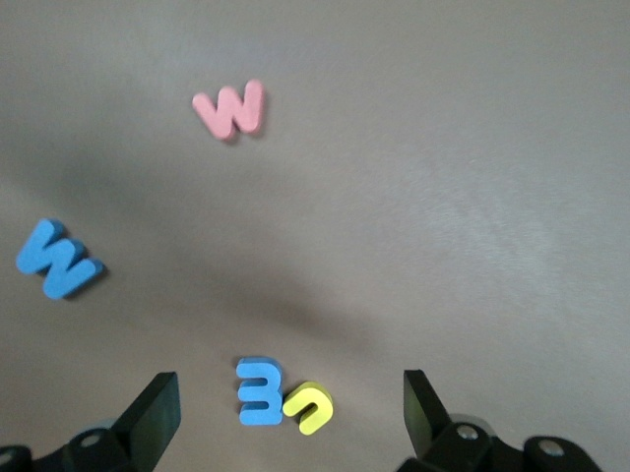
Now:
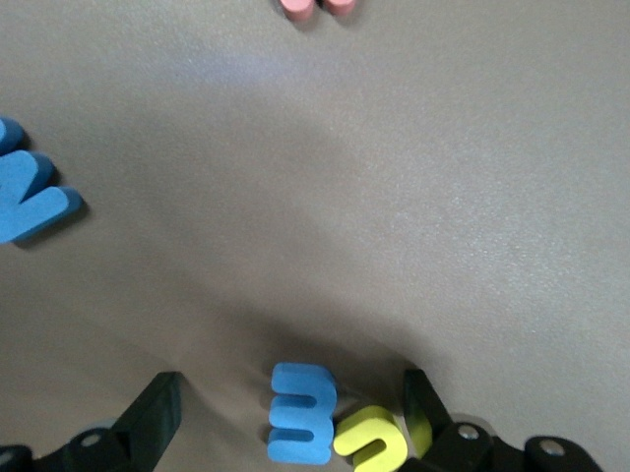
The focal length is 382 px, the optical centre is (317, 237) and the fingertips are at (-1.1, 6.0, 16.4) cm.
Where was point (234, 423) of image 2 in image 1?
[217, 402]
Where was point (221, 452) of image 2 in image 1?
[210, 424]
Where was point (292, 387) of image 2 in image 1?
[251, 373]
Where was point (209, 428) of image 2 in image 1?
[200, 407]
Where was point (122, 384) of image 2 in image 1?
[130, 384]
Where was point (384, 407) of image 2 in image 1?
[316, 381]
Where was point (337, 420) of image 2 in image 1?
[286, 393]
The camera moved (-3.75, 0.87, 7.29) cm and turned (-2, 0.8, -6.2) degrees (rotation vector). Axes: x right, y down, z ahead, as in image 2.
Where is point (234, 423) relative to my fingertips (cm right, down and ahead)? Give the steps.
In image 1: (217, 402)
Lens distortion: small
With the camera's turn undone = (217, 402) rotated by (2, -0.8, 6.2) degrees = (196, 375)
Disparity in y = 375 - 423 = -48 px
Pixels from centre = 375 - 237 = 138 px
Depth = (focal length × move down - pixels from centre × move ahead) / disparity = (382 × 0.87 - 138 × 7.29) / (-48) = (332.34 - 1006.02) / (-48) = -673.68 / (-48) = 14.0 cm
Right of the camera = (x - centre x) × depth / focal length = (234 - 317) × 14.0 / 382 = -3.0 cm
Down from the camera = (y - centre y) × depth / focal length = (423 - 237) × 14.0 / 382 = 6.8 cm
From the fingertips = (right, down, depth) - fingertips = (-3.0, 6.8, 14.0) - (-1.1, 6.0, 16.4) = (-1.9, 0.8, -2.4) cm
Would closing now pinch that exact spot? maybe
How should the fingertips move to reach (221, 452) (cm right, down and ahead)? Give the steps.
In image 1: (210, 424)
Lens distortion: small
With the camera's turn undone = (210, 424) rotated by (2, -0.8, 6.2) degrees = (187, 396)
Disparity in y = 396 - 452 = -56 px
Pixels from centre = 396 - 237 = 159 px
Depth = (focal length × move down - pixels from centre × move ahead) / disparity = (382 × 0.87 - 159 × 7.29) / (-56) = (332.34 - 1159.11) / (-56) = -826.77 / (-56) = 14.8 cm
Right of the camera = (x - centre x) × depth / focal length = (221 - 317) × 14.8 / 382 = -3.7 cm
Down from the camera = (y - centre y) × depth / focal length = (452 - 237) × 14.8 / 382 = 8.3 cm
From the fingertips = (right, down, depth) - fingertips = (-3.7, 8.3, 14.8) - (-1.1, 6.0, 16.4) = (-2.6, 2.3, -1.6) cm
Would closing now pinch that exact spot? no
